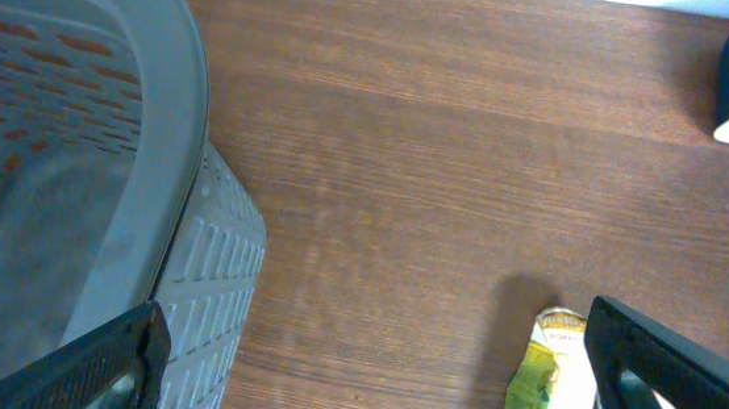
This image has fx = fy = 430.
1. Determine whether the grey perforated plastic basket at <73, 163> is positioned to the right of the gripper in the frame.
No.
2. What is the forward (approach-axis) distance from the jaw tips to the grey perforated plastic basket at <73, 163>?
27.9 centimetres.
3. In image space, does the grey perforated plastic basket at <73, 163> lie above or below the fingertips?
Above.
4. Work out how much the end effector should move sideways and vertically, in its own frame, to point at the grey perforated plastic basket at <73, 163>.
Left 28.1 centimetres, down 9.0 centimetres.
